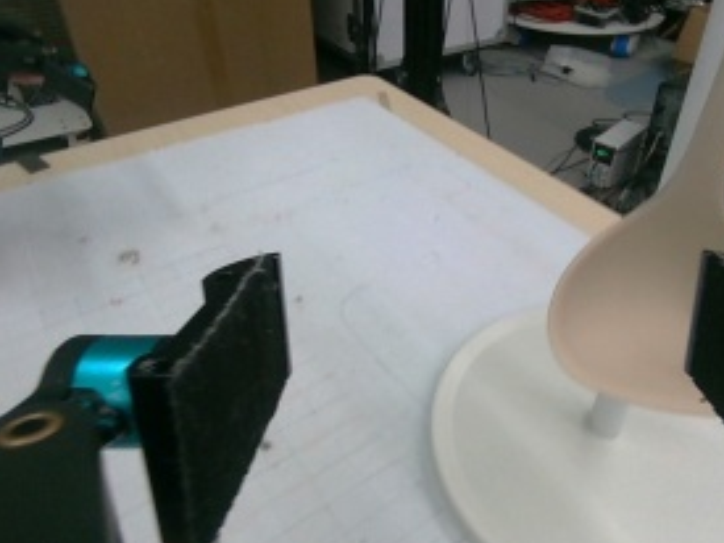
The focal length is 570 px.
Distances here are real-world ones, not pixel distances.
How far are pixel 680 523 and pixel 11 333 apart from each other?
445mm

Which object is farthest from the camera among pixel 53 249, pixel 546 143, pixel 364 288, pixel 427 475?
pixel 546 143

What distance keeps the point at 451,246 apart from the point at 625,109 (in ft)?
7.000

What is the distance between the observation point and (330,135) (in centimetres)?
65.6

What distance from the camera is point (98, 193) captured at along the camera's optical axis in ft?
1.895

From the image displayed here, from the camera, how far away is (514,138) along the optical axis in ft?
6.866

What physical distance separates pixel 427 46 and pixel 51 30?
160.1cm

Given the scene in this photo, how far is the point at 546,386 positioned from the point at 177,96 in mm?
1879

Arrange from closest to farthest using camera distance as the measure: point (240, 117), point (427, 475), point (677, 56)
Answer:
point (427, 475), point (240, 117), point (677, 56)

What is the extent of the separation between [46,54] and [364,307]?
0.989ft

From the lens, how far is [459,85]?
8.142ft

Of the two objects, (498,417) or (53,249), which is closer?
(498,417)

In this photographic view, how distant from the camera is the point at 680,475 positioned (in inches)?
11.50

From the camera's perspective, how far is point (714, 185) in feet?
0.603

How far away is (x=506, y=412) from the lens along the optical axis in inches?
13.17

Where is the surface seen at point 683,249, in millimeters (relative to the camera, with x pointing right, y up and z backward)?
(121, 8, -202)

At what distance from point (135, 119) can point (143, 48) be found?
23.0 centimetres

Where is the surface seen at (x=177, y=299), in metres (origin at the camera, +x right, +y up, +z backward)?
(-0.138, -0.021, -0.453)

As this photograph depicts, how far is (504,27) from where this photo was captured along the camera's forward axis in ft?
8.898

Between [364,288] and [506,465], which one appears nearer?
[506,465]

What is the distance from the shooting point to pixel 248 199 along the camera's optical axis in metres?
0.560

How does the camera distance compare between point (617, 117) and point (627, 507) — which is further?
point (617, 117)

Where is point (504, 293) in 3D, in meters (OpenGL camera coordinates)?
(0.110, -0.017, -0.432)
